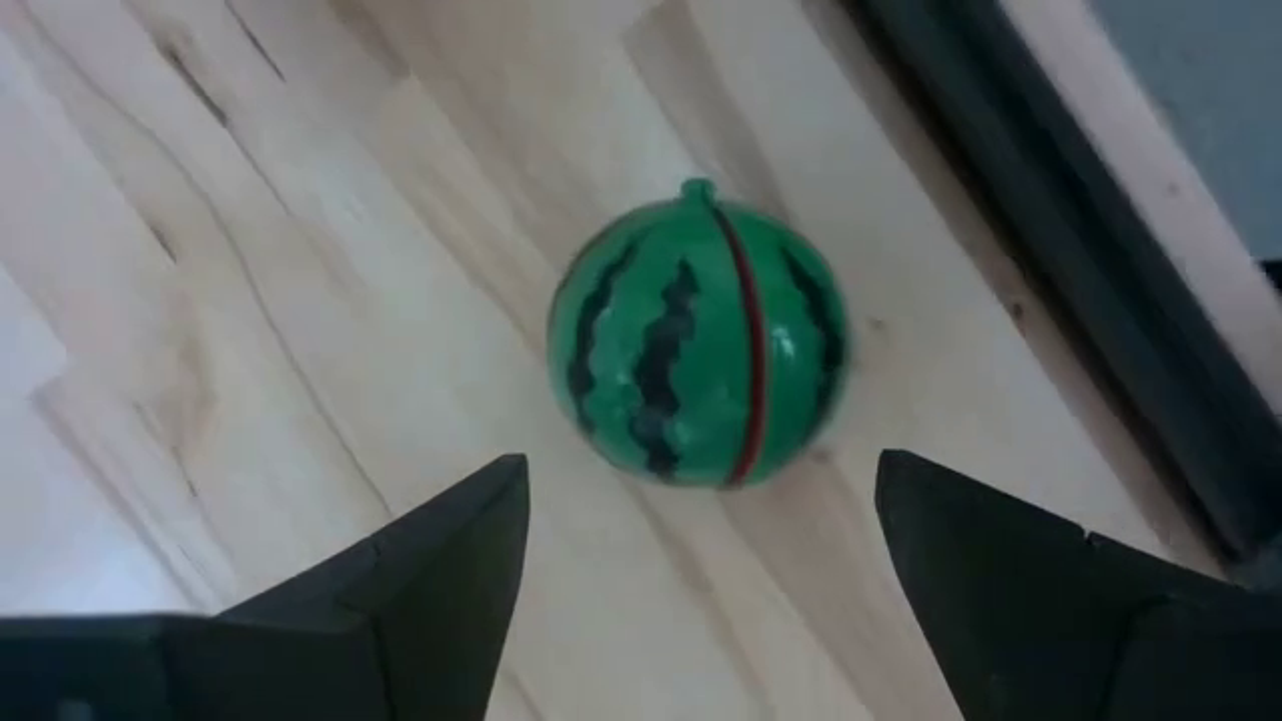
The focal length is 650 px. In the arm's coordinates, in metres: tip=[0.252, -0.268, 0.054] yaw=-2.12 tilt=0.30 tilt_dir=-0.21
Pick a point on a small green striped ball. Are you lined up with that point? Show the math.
Small green striped ball: at (698, 335)
Spot straight below the gripper: (707, 452)
Gap right in the picture ≈ -0.002 m
Gap up in the picture ≈ 0.022 m
Picture right, in the arm's axes = (cos(yaw), sin(yaw)) = (cos(-2.12), sin(-2.12)) = (-0.522, -0.853)
Picture up, in the arm's axes = (-sin(yaw), cos(yaw)) = (0.853, -0.522)
Move = gap right × picture right + gap up × picture up = -0.002 × (-0.522, -0.853) + 0.022 × (0.853, -0.522) = (0.020, -0.010) m
New position = tip + move = (0.252, -0.268) + (0.020, -0.010) = (0.272, -0.278) m
Distance to move = √(0.020² + (-0.010)²) = 0.022 m
Lined up (within 0.02 m)? 0.022 ≥ 0.02, so no
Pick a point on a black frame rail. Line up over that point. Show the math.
Black frame rail: at (1122, 261)
Spot straight below the gripper: (707, 452)
Gap right in the picture ≈ 0.093 m
Gap up in the picture ≈ 0.039 m
Picture right, in the arm's axes = (cos(yaw), sin(yaw)) = (cos(-2.12), sin(-2.12)) = (-0.522, -0.853)
Picture up, in the arm's axes = (-sin(yaw), cos(yaw)) = (0.853, -0.522)
Move = gap right × picture right + gap up × picture up = 0.093 × (-0.522, -0.853) + 0.039 × (0.853, -0.522) = (-0.015, -0.100) m
New position = tip + move = (0.252, -0.268) + (-0.015, -0.100) = (0.237, -0.368) m
Distance to move = √((-0.015)² + (-0.100)²) = 0.101 m
Lined up to begin with (within 0.02 m)? 0.101 ≥ 0.02, so no
